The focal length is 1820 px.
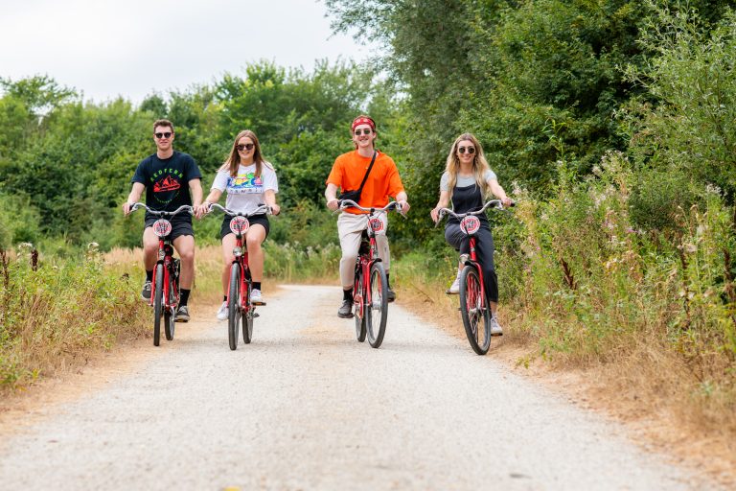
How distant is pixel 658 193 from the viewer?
17844 millimetres

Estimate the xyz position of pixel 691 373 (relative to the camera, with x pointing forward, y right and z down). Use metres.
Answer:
(11.51, 2.05, 0.81)

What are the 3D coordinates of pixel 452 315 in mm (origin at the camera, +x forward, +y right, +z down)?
(24156, 1128, 924)

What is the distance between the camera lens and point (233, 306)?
1742cm

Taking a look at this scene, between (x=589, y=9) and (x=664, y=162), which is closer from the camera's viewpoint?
(x=664, y=162)

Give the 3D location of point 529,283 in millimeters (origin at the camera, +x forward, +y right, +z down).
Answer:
(19000, 1689, 396)

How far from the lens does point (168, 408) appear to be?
1166cm

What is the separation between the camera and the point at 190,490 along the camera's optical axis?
7.79 meters

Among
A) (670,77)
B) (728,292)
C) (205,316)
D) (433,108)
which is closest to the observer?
(728,292)

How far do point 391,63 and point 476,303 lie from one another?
91.2 ft

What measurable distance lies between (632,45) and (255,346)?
439 inches

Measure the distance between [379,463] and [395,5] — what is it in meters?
36.1

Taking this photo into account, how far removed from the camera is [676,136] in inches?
697

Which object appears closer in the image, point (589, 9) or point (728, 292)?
point (728, 292)

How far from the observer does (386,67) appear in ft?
148

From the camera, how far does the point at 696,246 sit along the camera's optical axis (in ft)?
40.8

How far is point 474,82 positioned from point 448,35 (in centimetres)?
248

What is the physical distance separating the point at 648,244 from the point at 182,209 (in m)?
4.93

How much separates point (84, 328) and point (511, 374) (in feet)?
15.1

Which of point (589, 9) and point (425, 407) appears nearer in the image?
point (425, 407)

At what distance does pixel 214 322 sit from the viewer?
2534cm

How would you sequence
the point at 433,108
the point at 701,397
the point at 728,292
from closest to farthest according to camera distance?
the point at 701,397, the point at 728,292, the point at 433,108

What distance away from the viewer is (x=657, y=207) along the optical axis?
1784 centimetres
